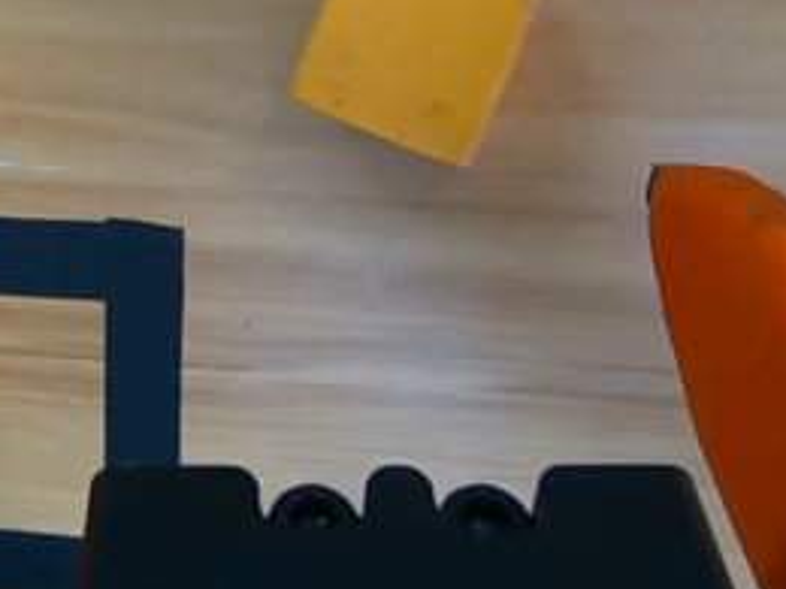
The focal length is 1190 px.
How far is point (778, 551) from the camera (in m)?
0.114
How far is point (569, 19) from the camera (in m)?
0.266
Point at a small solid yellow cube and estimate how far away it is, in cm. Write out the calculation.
Location: (421, 25)
Endpoints: (326, 4), (505, 77)
Apparent size = sqrt((505 - 326)^2 + (77 - 4)^2) = 193 px
Physical size ≈ 3.8 cm
Depth = focal length * physical size / apparent size = 1190 * 3.8 / 193 = 23.4 cm
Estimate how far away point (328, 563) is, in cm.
7.6
